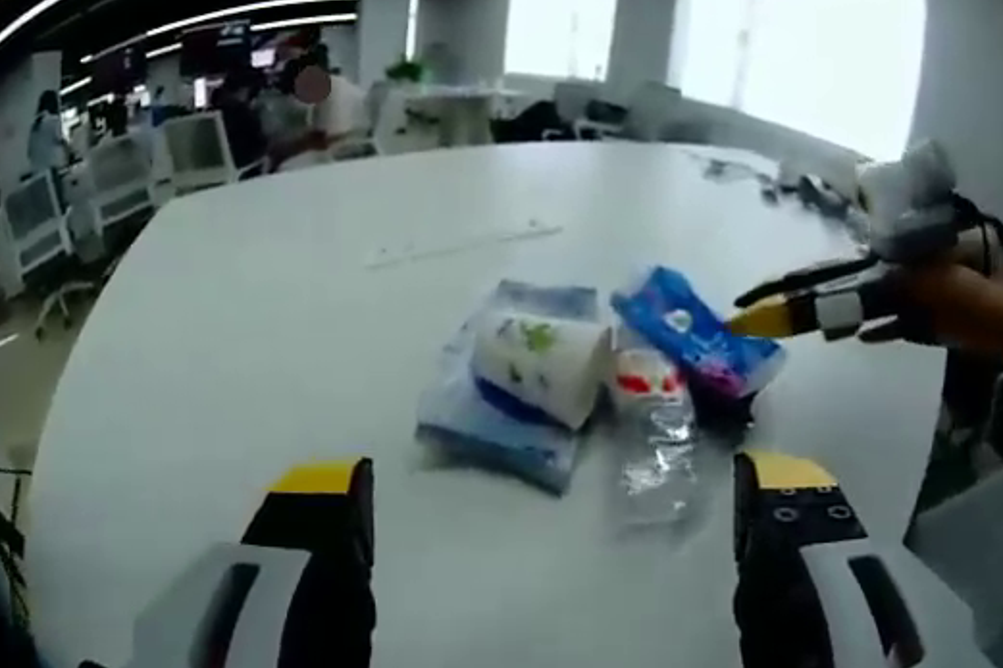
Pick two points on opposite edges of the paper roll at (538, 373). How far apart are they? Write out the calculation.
Actual span ~ 5.9 cm
Edge pixels: (534, 405), (546, 318)
Span in pixels = sqrt((546 - 534)**2 + (405 - 318)**2) = 88 px
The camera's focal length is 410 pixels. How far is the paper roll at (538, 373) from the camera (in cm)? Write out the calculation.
Depth = focal length * actual span / span in pixels = 410 * 5.9 / 88 = 27.5 cm
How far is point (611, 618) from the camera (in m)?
0.163
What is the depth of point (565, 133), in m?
2.572
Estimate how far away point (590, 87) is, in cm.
290.2
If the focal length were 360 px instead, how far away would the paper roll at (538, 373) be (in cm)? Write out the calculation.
Depth = focal length * actual span / span in pixels = 360 * 5.9 / 88 = 24.1 cm
